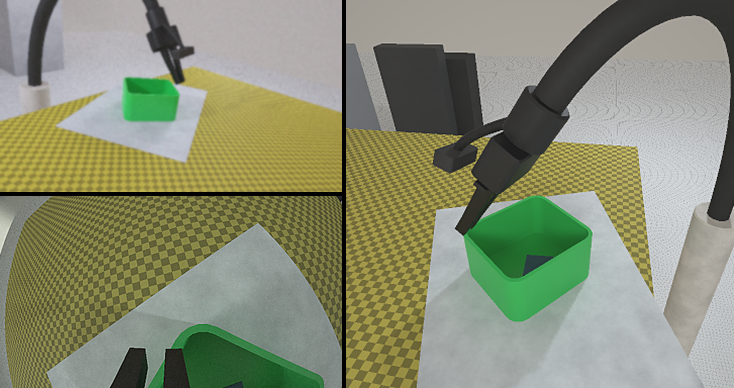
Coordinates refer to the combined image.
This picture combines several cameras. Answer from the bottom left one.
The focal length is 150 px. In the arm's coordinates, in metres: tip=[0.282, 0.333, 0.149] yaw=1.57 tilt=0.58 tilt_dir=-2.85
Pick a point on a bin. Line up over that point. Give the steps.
Bin: pixel (234, 367)
Where the gripper would land: (181, 341)
Gap right in the picture ~ 0.071 m
Gap up in the picture ~ -0.038 m
Picture right, in the arm's axes = (cos(yaw), sin(yaw)) = (cos(1.57), sin(1.57)) = (0.001, 1.000)
Picture up, in the arm's axes = (-sin(yaw), cos(yaw)) = (-1.000, 0.001)
Move = gap right * picture right + gap up * picture up = 0.071 * (0.001, 1.000) + (-0.038) * (-1.000, 0.001) = (0.038, 0.071) m
New position = tip + move = (0.282, 0.333) + (0.038, 0.071) = (0.320, 0.404) m
Distance to move = sqrt(0.038**2 + 0.071**2) = 0.081 m
Lined up before moving (within 0.02 m)? 0.081 >= 0.02, so no
